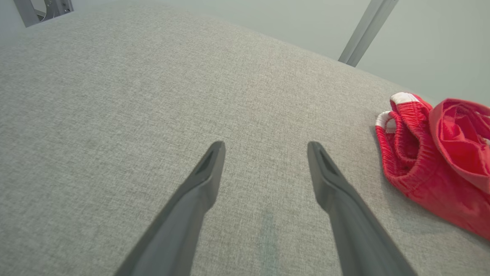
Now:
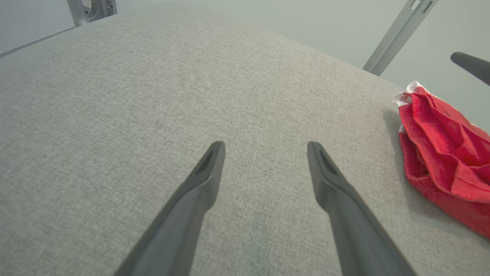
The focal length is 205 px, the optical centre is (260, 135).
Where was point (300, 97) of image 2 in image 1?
[266, 96]
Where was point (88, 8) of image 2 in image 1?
[42, 12]
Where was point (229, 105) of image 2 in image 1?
[182, 112]
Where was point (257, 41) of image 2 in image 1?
[219, 36]
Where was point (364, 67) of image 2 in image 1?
[340, 57]
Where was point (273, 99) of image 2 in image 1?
[234, 100]
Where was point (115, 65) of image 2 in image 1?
[45, 75]
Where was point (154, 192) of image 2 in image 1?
[82, 230]
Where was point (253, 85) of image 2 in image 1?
[212, 86]
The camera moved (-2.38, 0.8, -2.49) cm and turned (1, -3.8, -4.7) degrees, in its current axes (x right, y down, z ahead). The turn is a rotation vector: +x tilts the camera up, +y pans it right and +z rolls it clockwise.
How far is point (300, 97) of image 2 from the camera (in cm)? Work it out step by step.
Same point in image 1: (266, 96)
Lens distortion: small
Without the rotation = (266, 96) rotated by (-1, 3.8, 4.7) degrees = (283, 101)
Parallax in x = 283 - 300 = -17 px
Pixels from centre = 283 - 260 = 23 px
Depth = (focal length * move right - pixels from centre * move ahead) / parallax = (205 * (-2.38) - 23 * (-2.49)) / (-17) = (-487.9 - (-57.27)) / (-17) = -430.63 / (-17) = 25.3 cm
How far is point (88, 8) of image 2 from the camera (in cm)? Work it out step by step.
Same point in image 1: (42, 12)
Lens distortion: too large to triangulate
Depth by eye ≈ 73.7 cm
